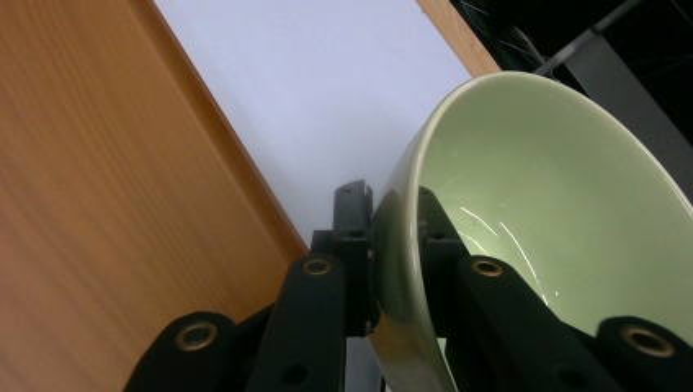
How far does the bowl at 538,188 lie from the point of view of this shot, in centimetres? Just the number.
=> 18.1
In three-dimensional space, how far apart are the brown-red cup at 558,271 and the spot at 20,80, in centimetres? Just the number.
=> Can't see any brown-red cup.
